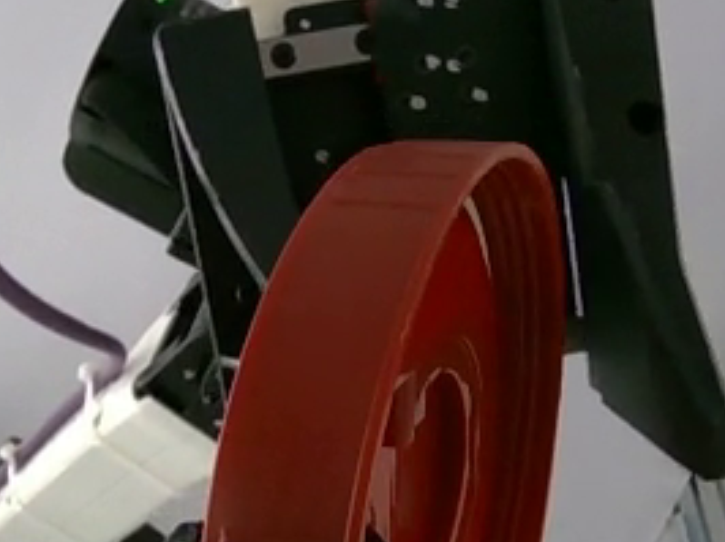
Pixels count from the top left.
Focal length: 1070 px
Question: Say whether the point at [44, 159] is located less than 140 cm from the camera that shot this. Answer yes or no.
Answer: yes

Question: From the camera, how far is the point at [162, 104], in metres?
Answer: About 0.319 m.

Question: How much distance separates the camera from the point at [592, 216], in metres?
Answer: Maybe 0.230 m.

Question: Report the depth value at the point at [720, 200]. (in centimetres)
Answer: 74.3 cm from the camera.

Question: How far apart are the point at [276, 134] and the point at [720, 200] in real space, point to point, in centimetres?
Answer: It comes to 56.4 cm.

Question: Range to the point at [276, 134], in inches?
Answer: It's roughly 9.6 in from the lens.

